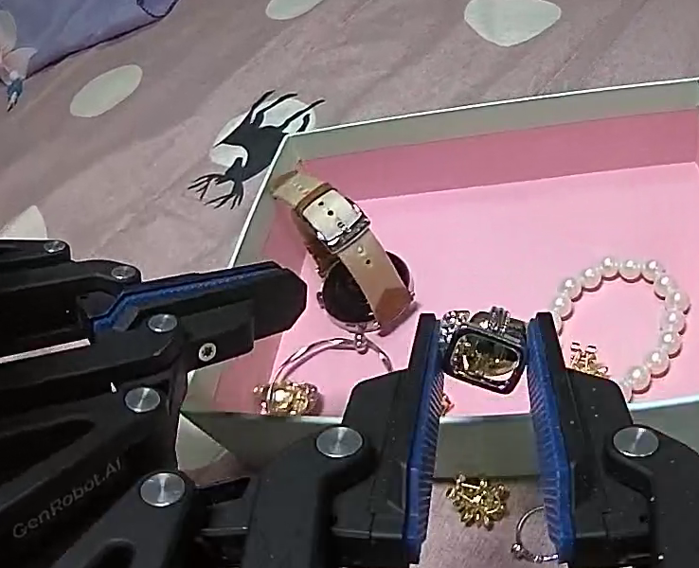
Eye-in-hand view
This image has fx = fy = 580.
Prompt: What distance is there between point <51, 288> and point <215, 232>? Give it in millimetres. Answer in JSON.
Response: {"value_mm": 177}

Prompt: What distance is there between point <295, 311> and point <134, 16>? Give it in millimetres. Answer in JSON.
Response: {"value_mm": 472}

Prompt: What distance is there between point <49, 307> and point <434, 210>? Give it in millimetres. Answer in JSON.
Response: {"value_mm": 187}

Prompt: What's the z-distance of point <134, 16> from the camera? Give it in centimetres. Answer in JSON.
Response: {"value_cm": 50.7}

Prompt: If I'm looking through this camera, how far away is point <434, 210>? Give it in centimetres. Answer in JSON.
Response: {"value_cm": 27.7}

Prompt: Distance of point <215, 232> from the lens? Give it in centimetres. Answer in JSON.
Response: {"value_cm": 31.5}

